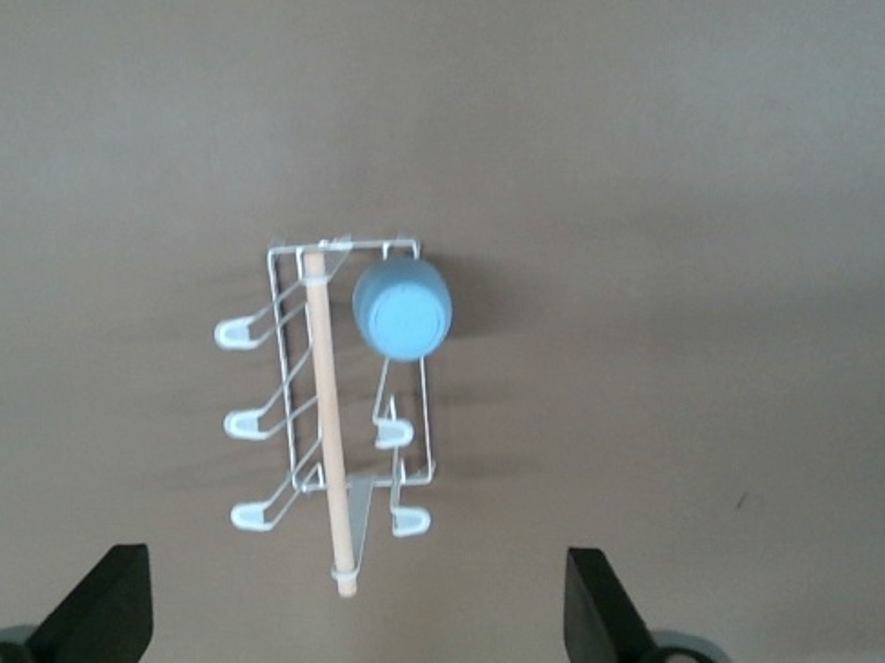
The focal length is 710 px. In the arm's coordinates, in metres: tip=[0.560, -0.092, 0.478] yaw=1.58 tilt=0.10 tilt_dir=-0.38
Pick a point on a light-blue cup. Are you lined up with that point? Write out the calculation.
Light-blue cup: pixel (404, 304)
Where the gripper would land: (404, 332)
Offset right in the picture ≈ 0.000 m
Offset up in the picture ≈ 0.020 m
Picture right, in the arm's axes = (cos(yaw), sin(yaw)) = (cos(1.58), sin(1.58)) = (-0.009, 1.000)
Picture up, in the arm's axes = (-sin(yaw), cos(yaw)) = (-1.000, -0.009)
Move = offset right × picture right + offset up × picture up = 0.000 × (-0.009, 1.000) + 0.020 × (-1.000, -0.009) = (-0.020, 0.000) m
Target = tip + move = (0.560, -0.092) + (-0.020, 0.000) = (0.540, -0.092) m
Distance to move = √((-0.020)² + 0.000²) = 0.02000 m
Lined up (within 0.02 m)? 0.02000 ≥ 0.02, so no
